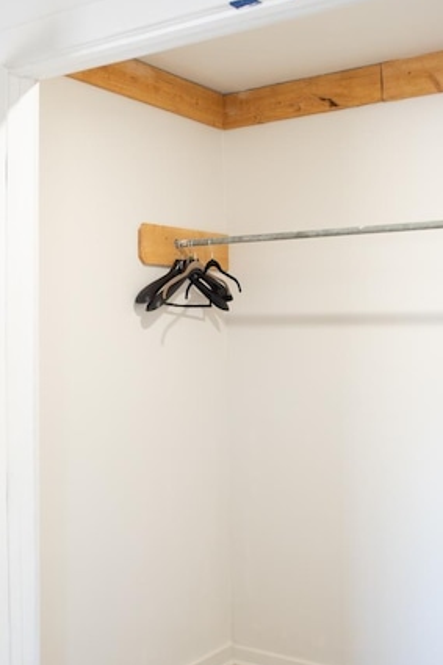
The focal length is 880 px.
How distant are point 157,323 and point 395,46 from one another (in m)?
1.37

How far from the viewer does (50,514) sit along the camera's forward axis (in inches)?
116

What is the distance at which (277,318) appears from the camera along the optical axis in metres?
3.73

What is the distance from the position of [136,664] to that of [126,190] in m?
1.78

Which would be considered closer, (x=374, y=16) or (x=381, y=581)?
(x=374, y=16)

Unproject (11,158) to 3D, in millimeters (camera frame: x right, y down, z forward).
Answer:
(-524, -434, 2155)

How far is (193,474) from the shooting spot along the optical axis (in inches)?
144

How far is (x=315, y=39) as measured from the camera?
310cm

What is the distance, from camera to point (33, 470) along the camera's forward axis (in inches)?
88.1

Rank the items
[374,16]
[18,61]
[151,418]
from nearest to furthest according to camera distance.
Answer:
[18,61]
[374,16]
[151,418]

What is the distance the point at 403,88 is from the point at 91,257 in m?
1.35

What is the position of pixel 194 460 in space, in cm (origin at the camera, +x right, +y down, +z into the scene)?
(-11, 53, 366)

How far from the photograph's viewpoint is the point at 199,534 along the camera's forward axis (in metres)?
3.68

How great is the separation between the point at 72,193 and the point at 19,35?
959 millimetres

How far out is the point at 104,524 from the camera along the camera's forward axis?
318 centimetres

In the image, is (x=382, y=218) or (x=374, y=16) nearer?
(x=374, y=16)

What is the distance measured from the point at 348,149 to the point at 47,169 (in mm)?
1255

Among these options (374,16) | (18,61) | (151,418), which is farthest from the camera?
(151,418)

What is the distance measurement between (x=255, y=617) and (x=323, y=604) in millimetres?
344

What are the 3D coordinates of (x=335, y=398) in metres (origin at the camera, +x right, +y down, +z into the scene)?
(0.46, 0.26, 3.57)

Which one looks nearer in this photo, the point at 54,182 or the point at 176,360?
the point at 54,182

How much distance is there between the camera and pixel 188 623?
3597 millimetres

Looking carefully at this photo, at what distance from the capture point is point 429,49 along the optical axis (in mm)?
3251
